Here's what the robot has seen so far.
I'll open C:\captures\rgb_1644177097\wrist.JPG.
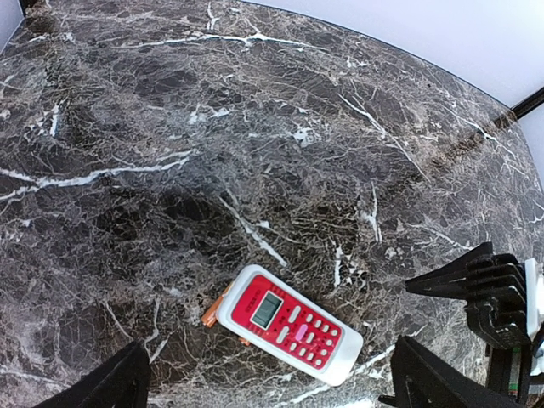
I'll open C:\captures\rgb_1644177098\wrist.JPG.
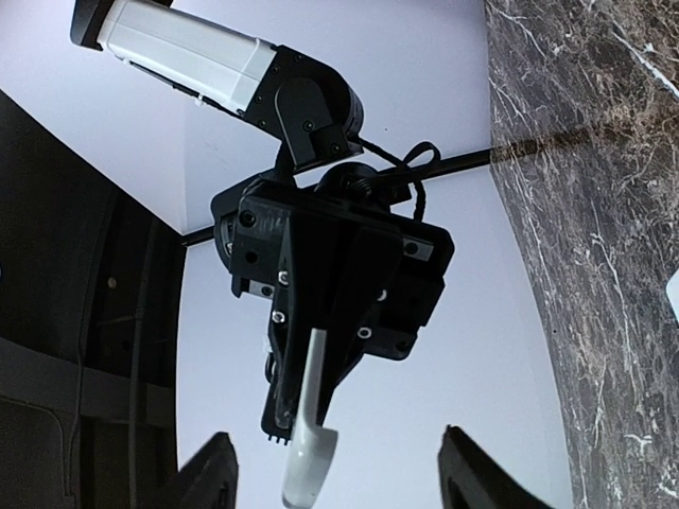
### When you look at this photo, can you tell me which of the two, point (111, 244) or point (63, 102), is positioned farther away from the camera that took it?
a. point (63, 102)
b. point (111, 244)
b

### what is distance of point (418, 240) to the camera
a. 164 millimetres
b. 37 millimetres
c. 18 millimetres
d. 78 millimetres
a

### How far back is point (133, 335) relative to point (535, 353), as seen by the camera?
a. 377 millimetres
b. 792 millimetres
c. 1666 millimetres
c

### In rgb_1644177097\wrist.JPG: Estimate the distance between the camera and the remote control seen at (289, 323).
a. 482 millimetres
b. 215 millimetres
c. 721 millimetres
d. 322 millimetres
b

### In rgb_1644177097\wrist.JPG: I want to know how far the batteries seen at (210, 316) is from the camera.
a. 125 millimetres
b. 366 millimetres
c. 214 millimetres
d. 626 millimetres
c

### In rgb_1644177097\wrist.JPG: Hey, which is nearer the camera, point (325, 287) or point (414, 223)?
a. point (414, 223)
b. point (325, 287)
b

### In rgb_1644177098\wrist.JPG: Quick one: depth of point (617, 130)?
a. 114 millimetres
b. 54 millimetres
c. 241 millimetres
c

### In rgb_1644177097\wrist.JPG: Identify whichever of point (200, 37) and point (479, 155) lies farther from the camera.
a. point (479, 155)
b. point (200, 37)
a

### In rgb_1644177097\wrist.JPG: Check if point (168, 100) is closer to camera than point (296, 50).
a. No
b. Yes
b

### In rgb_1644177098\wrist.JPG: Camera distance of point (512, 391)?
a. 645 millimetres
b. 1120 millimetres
a

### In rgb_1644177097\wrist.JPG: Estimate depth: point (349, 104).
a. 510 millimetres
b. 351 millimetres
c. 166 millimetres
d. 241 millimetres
b

